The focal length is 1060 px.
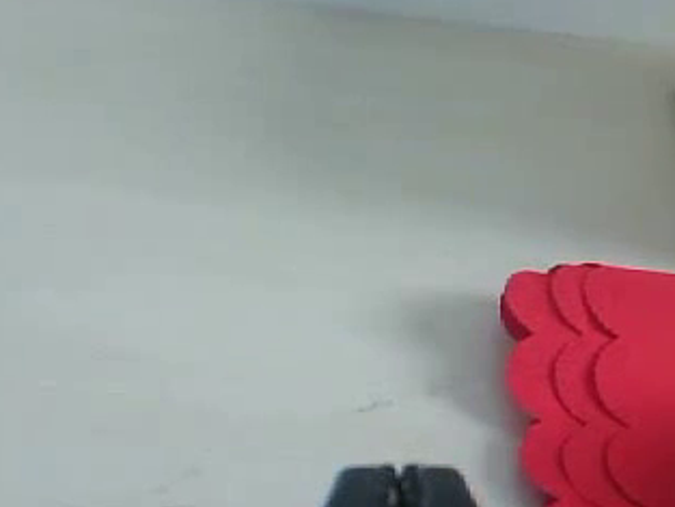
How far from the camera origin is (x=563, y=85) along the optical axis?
23.78 inches

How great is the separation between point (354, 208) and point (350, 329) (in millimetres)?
88

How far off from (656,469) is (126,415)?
182 mm

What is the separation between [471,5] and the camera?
65.8cm

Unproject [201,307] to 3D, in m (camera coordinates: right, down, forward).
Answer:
(-0.053, 0.021, 0.422)

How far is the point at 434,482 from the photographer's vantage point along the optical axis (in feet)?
0.363

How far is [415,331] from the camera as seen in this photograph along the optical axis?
418 mm

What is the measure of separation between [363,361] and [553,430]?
0.077 meters

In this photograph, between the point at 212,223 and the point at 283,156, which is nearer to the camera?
the point at 212,223

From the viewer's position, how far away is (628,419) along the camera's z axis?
0.371m

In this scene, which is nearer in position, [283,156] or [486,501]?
[486,501]

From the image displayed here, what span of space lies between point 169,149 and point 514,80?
0.681ft

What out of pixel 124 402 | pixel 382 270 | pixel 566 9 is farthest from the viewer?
pixel 566 9

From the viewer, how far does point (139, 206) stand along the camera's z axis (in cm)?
47.9

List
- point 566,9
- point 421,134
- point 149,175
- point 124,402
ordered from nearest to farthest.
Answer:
point 124,402, point 149,175, point 421,134, point 566,9

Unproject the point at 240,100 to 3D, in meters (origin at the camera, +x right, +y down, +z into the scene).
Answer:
(-0.051, -0.081, 0.565)

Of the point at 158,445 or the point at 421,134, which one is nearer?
the point at 158,445

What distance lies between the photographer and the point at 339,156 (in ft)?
1.720

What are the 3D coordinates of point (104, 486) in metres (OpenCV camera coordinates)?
(-0.075, 0.075, 0.346)

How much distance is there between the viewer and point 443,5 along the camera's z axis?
2.167 ft

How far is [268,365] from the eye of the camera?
0.396 metres

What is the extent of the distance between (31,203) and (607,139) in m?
0.290

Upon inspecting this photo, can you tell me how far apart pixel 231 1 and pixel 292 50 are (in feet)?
0.248
